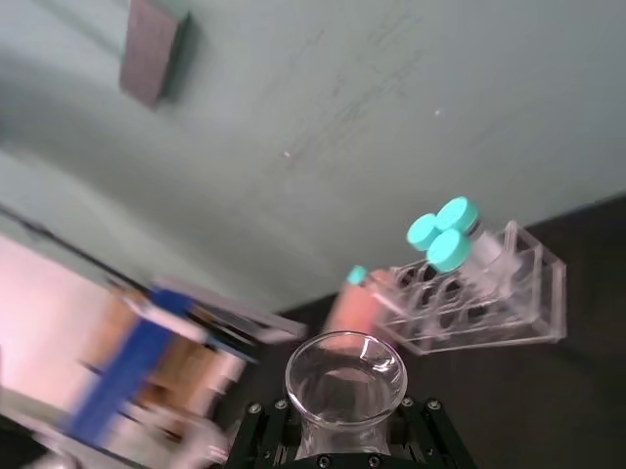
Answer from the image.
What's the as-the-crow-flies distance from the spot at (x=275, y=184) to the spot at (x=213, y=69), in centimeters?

Approximately 31.8 centimeters

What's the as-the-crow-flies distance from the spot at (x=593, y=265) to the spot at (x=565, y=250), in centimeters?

Approximately 3.0 centimeters

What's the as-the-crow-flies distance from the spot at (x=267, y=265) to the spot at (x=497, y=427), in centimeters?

Approximately 108.3 centimeters

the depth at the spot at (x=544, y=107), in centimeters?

Approximately 60.1 centimeters

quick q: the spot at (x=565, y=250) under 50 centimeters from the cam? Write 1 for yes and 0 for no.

1

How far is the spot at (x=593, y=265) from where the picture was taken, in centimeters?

Approximately 31.6 centimeters

